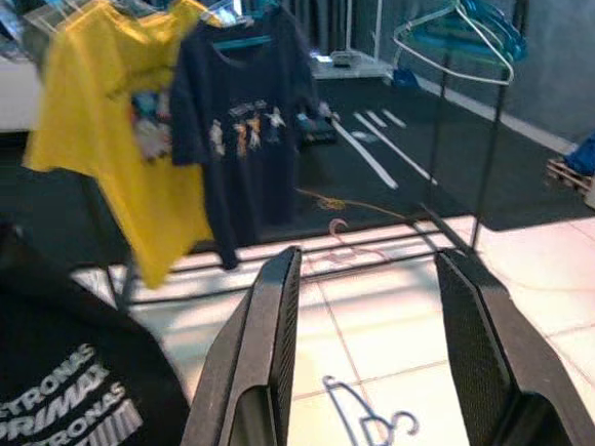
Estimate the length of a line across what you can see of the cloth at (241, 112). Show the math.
Physical span ~ 45.9 cm
Edge pixels: (226, 27), (263, 225)
Apparent span = sqrt((263 - 226)**2 + (225 - 27)**2) = 201 px
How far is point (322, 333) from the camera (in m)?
1.123
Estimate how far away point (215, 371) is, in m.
0.072
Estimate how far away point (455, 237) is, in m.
1.288
